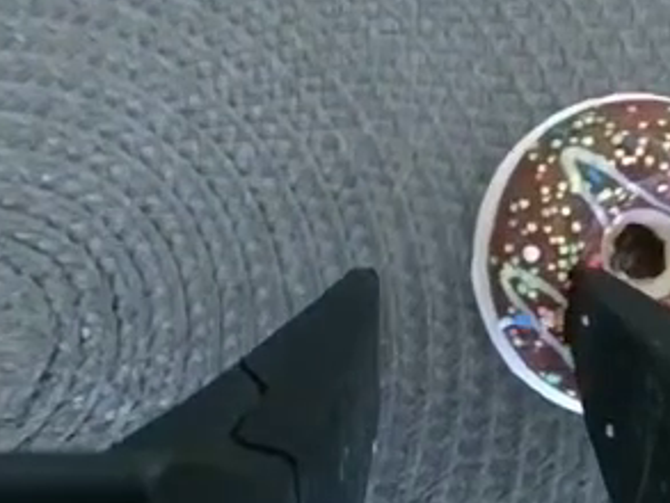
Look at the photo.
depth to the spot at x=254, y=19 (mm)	116
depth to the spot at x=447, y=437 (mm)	111
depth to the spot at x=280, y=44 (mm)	116
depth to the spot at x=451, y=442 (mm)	111
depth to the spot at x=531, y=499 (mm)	111
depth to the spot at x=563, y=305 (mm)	105
